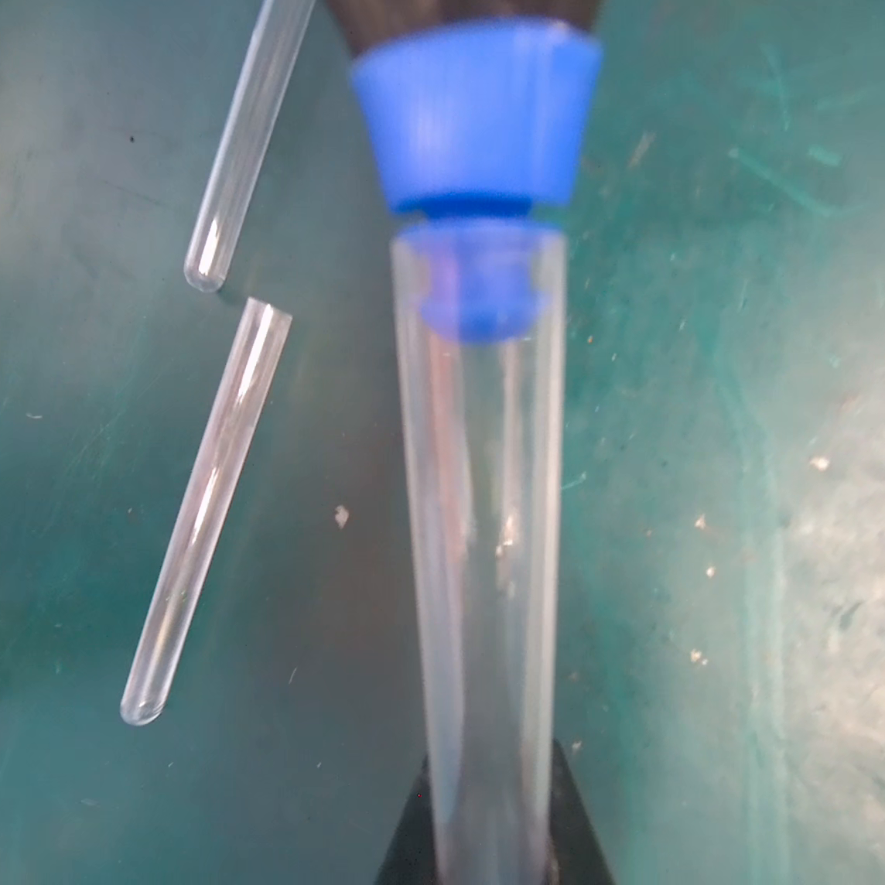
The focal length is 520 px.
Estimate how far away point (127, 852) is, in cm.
19.2
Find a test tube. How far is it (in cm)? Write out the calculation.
Location: (261, 335)
Edges: (132, 724), (271, 306)
Size in pixels = √((271 − 132)² + (724 − 306)²) = 441 px
Physical size ≈ 15.3 cm
Distance = focal length × physical size / size in pixels = 520 × 15.3 / 441 = 18.0 cm
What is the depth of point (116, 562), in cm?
20.0
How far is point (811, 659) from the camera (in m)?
0.126
